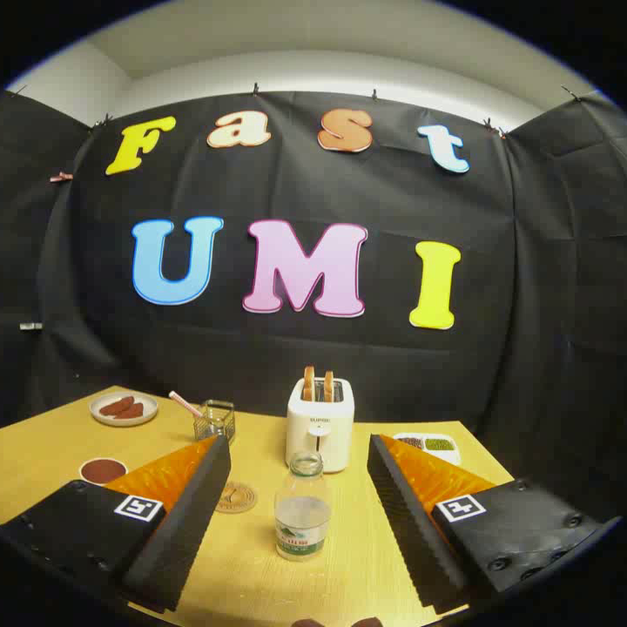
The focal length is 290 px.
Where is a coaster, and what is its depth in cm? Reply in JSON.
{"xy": [239, 497], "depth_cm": 36.1}
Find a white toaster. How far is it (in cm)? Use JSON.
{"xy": [320, 421], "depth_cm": 46.1}
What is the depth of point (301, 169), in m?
0.766
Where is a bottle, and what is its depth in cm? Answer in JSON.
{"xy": [301, 506], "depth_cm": 20.8}
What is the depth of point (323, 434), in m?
0.450
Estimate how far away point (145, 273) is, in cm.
83.5
